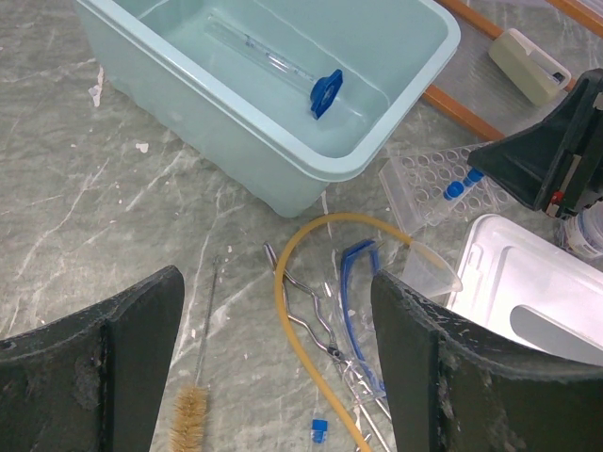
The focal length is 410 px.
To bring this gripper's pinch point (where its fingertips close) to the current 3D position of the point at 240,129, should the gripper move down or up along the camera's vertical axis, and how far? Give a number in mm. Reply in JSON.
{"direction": "up", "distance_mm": 88}

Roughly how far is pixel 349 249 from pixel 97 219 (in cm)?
23.7

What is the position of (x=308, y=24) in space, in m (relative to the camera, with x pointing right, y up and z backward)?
(0.007, 0.214, -0.431)

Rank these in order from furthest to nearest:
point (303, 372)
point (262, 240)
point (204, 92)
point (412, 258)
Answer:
1. point (412, 258)
2. point (262, 240)
3. point (303, 372)
4. point (204, 92)

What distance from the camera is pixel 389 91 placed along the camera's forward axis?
0.410 metres

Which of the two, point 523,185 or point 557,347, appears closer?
point 523,185

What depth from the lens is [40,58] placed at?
1.342 ft

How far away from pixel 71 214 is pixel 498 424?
38.2 centimetres

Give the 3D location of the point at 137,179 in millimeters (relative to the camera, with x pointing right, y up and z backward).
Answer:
(-157, 45, -385)

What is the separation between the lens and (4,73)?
0.394 meters

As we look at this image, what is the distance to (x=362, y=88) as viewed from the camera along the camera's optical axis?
435 mm

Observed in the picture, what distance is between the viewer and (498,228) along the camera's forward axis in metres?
0.445

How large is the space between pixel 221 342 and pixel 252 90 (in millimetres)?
271

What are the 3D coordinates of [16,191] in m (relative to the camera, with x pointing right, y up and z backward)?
(-0.254, 0.031, -0.354)

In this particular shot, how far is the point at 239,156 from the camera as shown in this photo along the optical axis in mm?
337

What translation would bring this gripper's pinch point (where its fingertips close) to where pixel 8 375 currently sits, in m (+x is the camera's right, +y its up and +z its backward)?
(-0.033, -0.003, 0.092)

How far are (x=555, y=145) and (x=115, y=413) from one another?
31.6cm

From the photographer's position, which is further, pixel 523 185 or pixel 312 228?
pixel 312 228

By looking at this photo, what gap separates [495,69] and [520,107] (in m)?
0.065

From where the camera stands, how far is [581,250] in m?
0.447

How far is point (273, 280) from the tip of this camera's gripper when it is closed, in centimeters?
23.2

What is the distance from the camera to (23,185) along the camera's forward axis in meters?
0.357

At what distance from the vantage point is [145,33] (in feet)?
0.893

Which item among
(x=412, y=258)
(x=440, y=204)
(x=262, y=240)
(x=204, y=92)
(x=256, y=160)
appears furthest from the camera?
(x=440, y=204)

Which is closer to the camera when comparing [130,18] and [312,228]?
[130,18]

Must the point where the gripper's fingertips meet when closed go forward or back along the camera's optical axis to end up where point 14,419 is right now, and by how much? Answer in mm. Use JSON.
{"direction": "back", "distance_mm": 90}

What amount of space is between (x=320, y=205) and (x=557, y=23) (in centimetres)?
51.9
